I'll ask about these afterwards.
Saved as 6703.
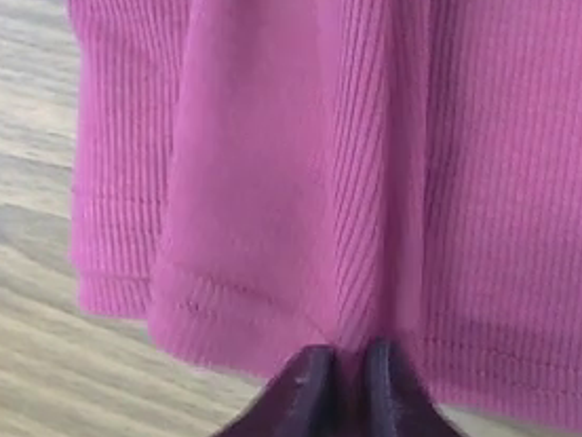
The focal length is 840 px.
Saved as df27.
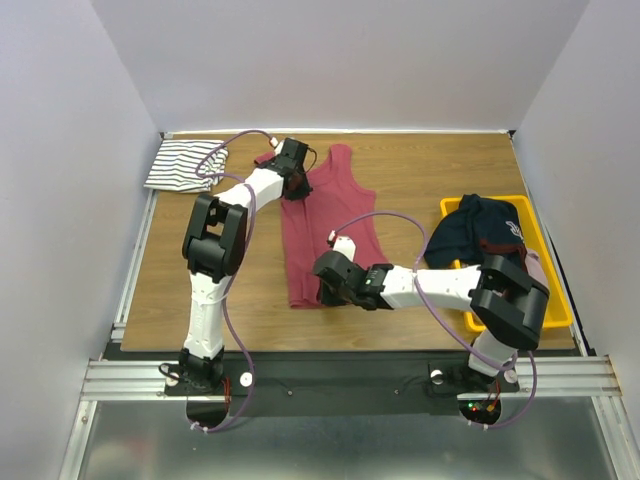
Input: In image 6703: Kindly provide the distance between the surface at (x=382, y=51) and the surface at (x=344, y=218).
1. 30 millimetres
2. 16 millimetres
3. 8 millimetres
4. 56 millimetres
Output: 1. 30 millimetres
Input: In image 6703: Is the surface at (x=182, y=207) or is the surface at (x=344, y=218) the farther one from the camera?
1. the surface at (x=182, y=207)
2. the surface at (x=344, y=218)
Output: 1. the surface at (x=182, y=207)
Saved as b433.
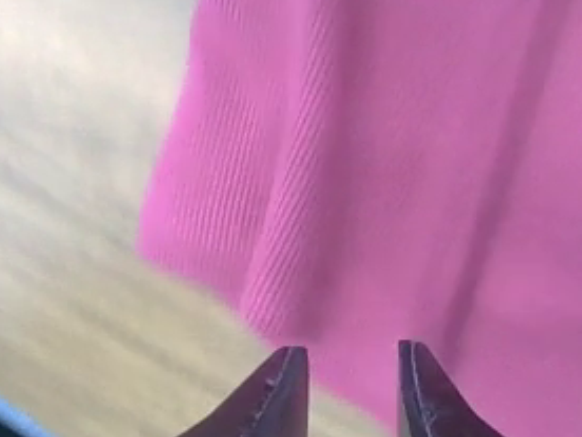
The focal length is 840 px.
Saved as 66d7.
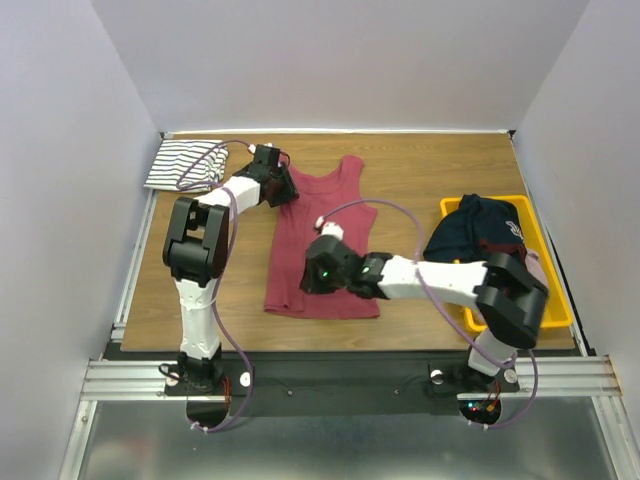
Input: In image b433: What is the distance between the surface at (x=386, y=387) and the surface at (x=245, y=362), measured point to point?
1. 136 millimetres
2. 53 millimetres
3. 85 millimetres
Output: 2. 53 millimetres
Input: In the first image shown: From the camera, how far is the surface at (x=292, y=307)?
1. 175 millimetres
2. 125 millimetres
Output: 1. 175 millimetres
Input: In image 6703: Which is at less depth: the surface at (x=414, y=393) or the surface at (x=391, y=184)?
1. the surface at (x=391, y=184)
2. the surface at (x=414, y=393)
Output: 2. the surface at (x=414, y=393)
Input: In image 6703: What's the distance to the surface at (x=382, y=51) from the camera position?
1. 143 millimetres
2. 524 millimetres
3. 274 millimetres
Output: 1. 143 millimetres
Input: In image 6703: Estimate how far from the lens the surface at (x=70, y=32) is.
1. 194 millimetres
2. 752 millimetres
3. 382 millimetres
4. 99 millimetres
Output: 1. 194 millimetres
